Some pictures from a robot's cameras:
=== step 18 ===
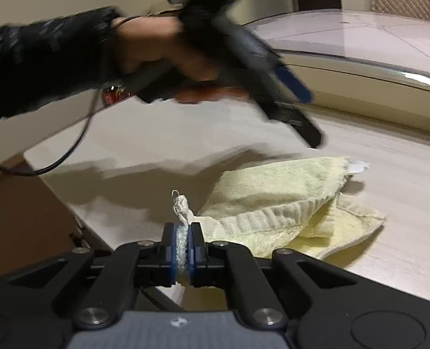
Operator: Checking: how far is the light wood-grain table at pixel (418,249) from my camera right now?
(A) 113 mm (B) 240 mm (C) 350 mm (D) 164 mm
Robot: B
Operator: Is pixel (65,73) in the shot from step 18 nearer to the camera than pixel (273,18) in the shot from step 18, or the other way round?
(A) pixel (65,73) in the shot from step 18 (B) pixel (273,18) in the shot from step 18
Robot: A
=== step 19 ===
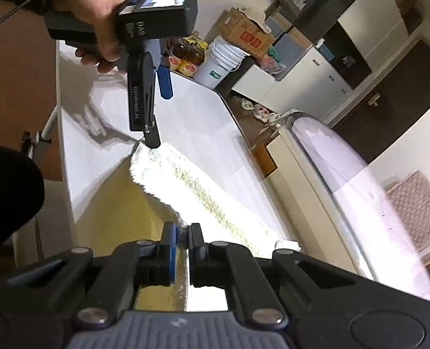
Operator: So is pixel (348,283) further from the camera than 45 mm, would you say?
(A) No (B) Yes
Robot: B
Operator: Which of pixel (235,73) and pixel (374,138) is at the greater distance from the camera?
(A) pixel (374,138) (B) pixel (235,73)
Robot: A
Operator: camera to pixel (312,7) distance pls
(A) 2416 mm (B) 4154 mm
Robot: A
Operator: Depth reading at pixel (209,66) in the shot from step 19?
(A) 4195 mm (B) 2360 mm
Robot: B
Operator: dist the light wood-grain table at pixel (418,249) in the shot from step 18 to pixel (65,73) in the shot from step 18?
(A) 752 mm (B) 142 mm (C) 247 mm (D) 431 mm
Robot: D
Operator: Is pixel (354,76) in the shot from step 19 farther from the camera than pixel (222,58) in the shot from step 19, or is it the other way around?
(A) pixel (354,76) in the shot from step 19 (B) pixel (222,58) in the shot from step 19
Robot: A
